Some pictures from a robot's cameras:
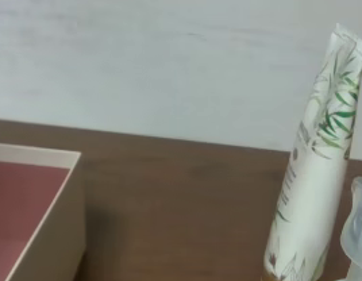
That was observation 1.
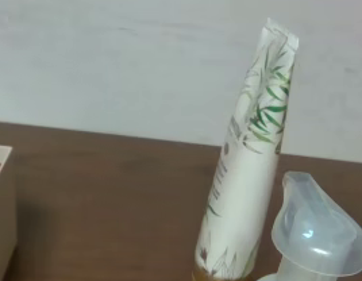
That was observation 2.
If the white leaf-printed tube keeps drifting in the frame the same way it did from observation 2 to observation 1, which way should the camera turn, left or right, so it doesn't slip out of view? right
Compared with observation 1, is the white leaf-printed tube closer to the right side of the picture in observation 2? no
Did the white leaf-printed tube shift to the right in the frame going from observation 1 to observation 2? no
